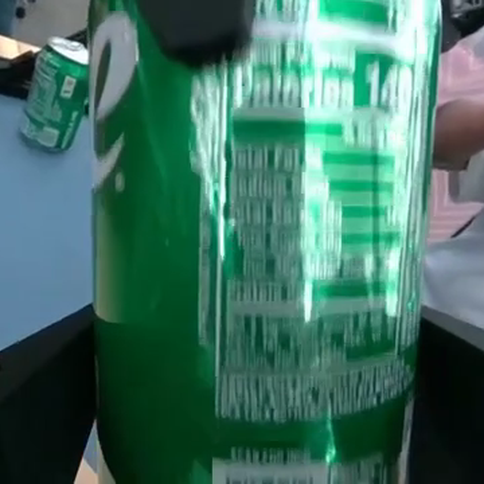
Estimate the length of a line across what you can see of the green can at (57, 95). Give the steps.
Physical span ≈ 13.7 cm
Edge pixels: (45, 150), (71, 40)
Span in pixels = √((71 - 45)² + (150 - 40)²) = 113 px
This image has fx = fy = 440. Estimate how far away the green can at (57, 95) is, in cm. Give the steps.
Depth = focal length × physical span / span in pixels = 440 × 13.7 / 113 = 53.3 cm
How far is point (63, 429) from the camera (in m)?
0.08
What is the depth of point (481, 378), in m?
0.08
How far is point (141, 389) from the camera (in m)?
0.07
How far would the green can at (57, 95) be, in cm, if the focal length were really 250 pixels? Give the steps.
Depth = focal length × physical span / span in pixels = 250 × 13.7 / 113 = 30.3 cm
